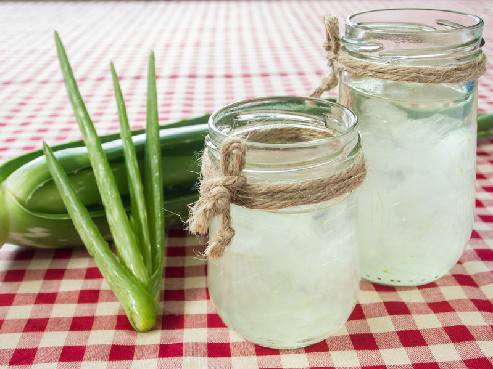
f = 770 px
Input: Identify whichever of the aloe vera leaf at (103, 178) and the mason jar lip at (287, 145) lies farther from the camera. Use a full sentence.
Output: Of the aloe vera leaf at (103, 178) and the mason jar lip at (287, 145), the camera is farther from the aloe vera leaf.
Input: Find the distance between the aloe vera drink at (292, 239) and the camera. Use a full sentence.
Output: From where the picture was taken, the aloe vera drink at (292, 239) is about 34.5 centimetres away.
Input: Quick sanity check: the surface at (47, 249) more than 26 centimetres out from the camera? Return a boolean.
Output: True
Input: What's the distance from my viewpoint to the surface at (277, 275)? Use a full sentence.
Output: The camera sees the surface at (277, 275) at a depth of 35.1 centimetres.
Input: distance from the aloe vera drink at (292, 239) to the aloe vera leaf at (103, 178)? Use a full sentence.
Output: The distance separating the aloe vera drink at (292, 239) and the aloe vera leaf at (103, 178) is roughly 13.5 centimetres.
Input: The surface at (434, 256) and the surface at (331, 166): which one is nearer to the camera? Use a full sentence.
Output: Looking at the surface at (434, 256) and the surface at (331, 166), the camera sits closer to the surface at (331, 166).
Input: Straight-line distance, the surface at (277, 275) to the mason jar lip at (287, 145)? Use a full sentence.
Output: Going straight from the surface at (277, 275) to the mason jar lip at (287, 145) covers 6.4 centimetres.
